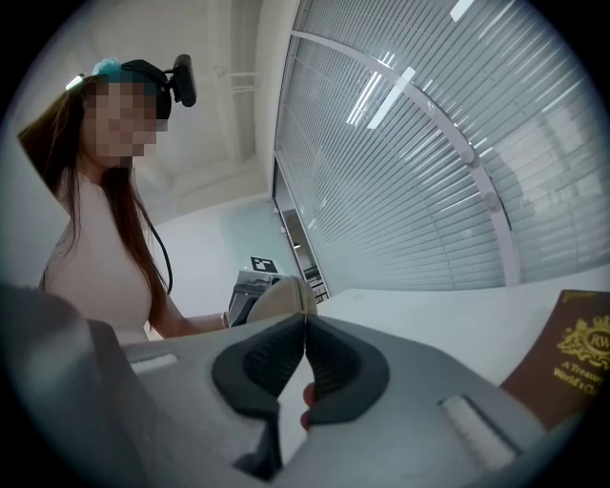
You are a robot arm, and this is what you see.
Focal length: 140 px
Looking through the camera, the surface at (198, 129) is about five feet away.
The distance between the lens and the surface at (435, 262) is one foot.
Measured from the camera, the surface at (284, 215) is seven feet away.
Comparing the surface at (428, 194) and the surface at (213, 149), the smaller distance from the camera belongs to the surface at (428, 194).
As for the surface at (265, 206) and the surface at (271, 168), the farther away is the surface at (265, 206).
